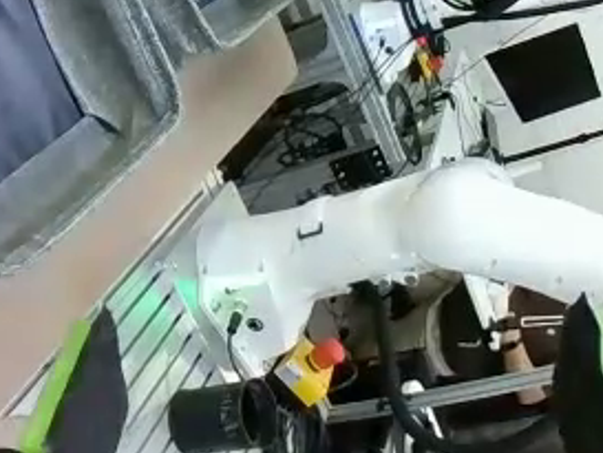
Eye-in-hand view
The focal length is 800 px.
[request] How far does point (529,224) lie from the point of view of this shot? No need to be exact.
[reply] Estimated at 84 centimetres.
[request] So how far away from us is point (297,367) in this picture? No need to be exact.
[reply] I'd estimate 109 centimetres.
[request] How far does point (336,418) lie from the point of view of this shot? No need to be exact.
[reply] It's about 128 centimetres away.
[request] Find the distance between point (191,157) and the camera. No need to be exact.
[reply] Close to 81 centimetres.
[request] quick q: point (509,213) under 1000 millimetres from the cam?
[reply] yes
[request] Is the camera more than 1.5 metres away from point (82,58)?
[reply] no
